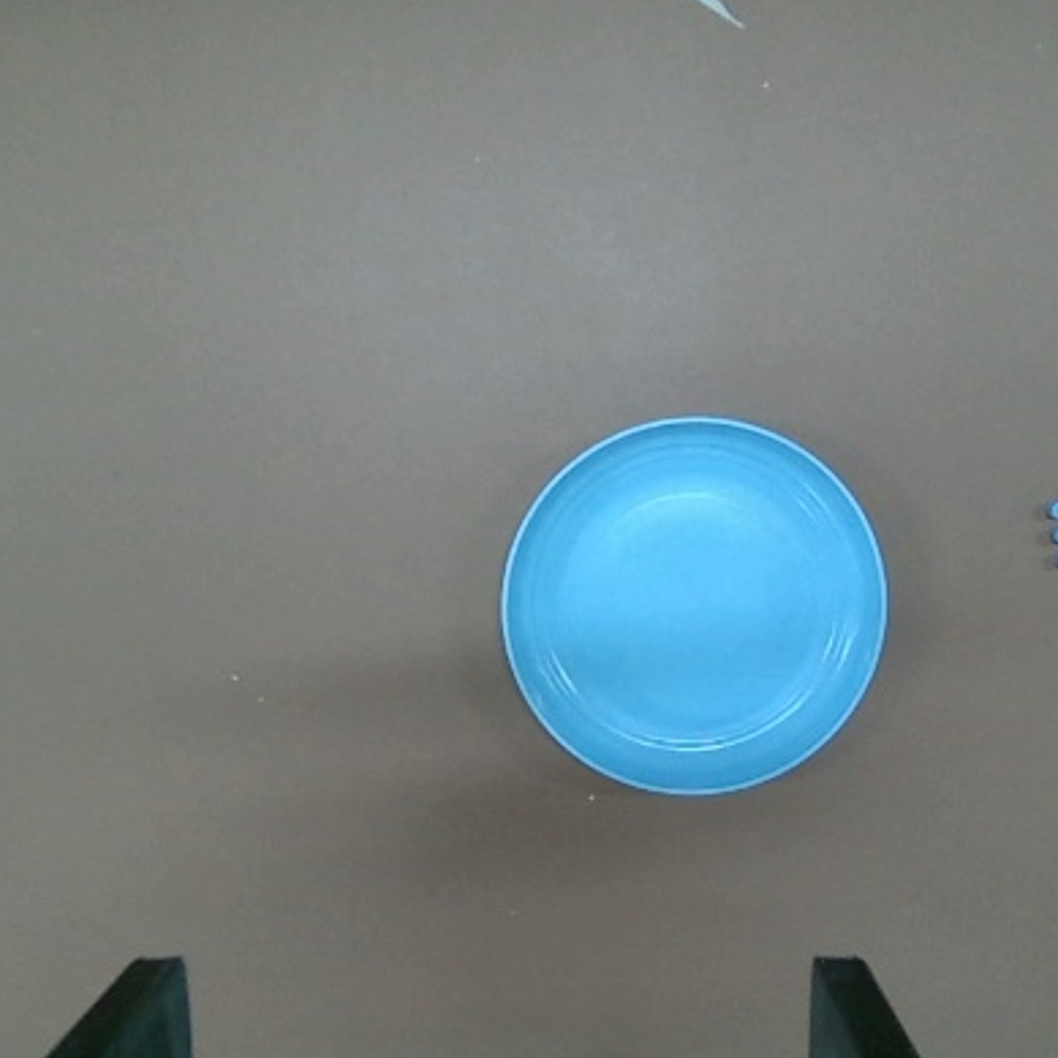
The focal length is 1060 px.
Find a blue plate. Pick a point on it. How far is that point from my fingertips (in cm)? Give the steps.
Where the fingertips would meet: at (502, 981), depth ≈ 16.4 cm
Blue plate: at (697, 583), depth ≈ 55.9 cm
Forward = object depth − fingertip depth = 55.9 − 16.4 = 39.5 cm
Right of the fingertips ≈ 7.8 cm
Down from the fingertips ≈ -6.2 cm
Total distance = √(forward² + right² + down²) = √(39.5² + 7.8² + (-6.2)²) = 40.7 cm
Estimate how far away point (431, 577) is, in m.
0.564
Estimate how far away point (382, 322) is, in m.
0.545
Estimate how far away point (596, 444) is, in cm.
55.5
